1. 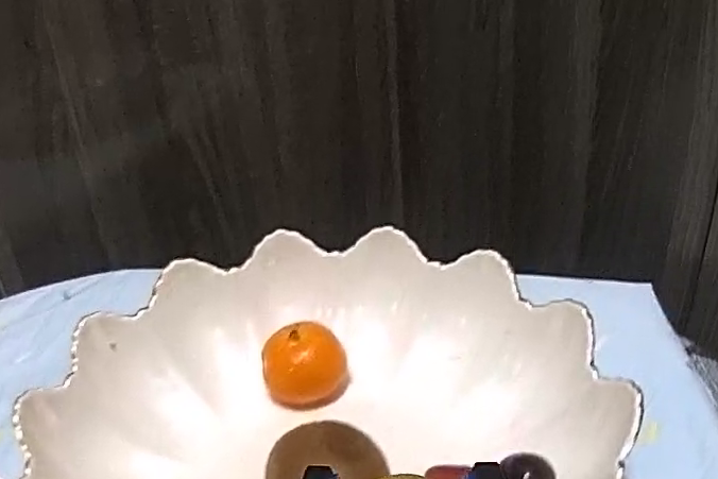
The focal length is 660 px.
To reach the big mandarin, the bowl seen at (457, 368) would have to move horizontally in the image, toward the left.
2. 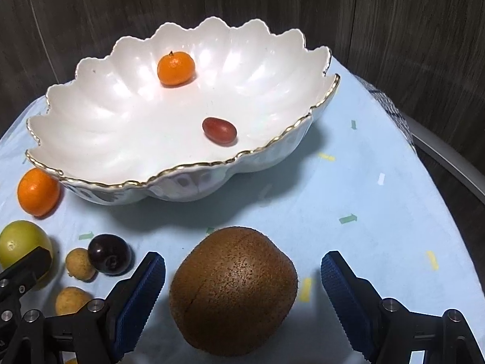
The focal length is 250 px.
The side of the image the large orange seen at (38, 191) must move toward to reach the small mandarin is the right.
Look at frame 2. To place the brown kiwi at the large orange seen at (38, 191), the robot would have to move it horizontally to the left in the image.
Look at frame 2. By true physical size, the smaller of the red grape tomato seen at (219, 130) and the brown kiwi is the red grape tomato.
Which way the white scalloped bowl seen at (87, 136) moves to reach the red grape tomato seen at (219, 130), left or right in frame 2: right.
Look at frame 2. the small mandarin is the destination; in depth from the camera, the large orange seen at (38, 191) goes farther
